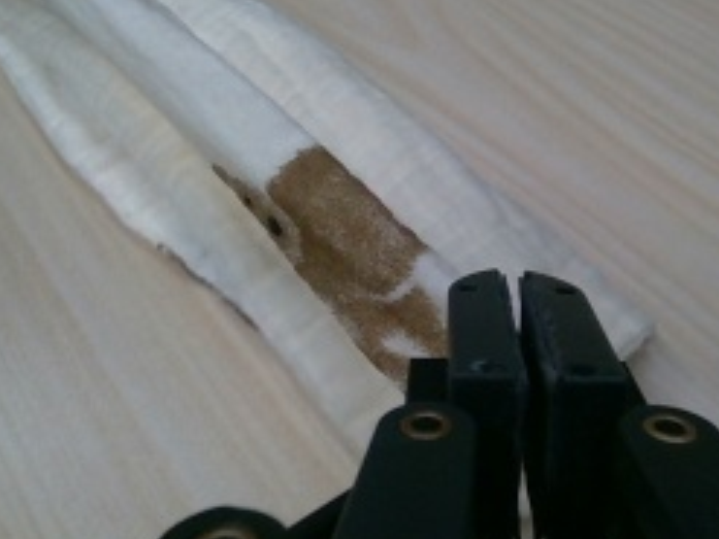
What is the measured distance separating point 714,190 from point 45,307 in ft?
0.603

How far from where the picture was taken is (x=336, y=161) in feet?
0.536

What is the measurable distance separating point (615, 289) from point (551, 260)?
0.062 ft

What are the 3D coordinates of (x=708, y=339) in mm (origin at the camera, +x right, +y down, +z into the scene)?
(86, 17, 145)

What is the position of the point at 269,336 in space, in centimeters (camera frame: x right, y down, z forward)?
(-2.1, 1.6, 15.7)

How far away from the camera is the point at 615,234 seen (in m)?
0.165

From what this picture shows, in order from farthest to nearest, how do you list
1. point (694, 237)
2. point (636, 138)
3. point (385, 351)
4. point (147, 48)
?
point (147, 48), point (636, 138), point (694, 237), point (385, 351)

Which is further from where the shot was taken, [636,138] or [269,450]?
[636,138]

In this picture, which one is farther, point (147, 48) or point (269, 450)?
point (147, 48)

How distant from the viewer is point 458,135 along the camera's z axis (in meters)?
0.190

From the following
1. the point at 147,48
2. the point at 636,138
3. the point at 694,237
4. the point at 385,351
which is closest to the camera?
the point at 385,351

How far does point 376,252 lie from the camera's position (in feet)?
0.464

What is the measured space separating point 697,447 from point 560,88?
159 millimetres

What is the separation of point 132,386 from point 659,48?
0.190 metres

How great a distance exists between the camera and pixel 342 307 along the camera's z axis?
15.1 centimetres

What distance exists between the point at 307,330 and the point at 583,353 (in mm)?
89

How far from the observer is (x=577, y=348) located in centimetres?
7.5

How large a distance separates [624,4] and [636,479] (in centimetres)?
20.5

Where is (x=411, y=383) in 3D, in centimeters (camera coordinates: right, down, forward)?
(0.7, 1.5, 8.5)

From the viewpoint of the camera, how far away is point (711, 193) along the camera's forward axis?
0.551 ft

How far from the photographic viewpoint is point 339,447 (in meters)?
0.142

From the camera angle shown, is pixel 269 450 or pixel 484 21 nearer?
pixel 269 450

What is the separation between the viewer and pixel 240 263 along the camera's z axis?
16.9 centimetres
